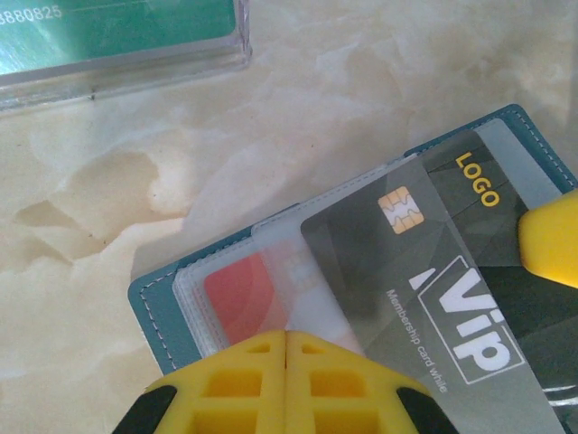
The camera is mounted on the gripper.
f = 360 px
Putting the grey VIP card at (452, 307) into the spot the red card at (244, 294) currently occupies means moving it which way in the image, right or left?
left
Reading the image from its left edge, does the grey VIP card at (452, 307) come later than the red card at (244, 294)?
yes
